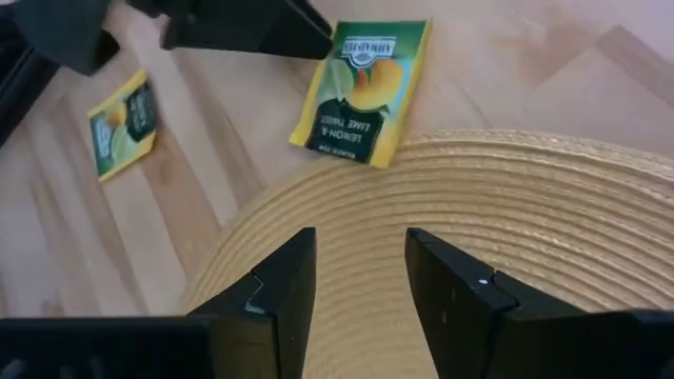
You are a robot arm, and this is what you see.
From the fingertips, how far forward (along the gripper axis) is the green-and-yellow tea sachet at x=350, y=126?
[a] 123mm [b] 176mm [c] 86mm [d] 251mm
[c]
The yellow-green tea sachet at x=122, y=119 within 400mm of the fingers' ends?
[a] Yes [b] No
[a]
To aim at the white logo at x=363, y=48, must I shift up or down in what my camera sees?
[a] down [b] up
[b]
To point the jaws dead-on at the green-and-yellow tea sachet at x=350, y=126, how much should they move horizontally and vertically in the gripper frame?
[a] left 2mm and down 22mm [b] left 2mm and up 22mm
[b]
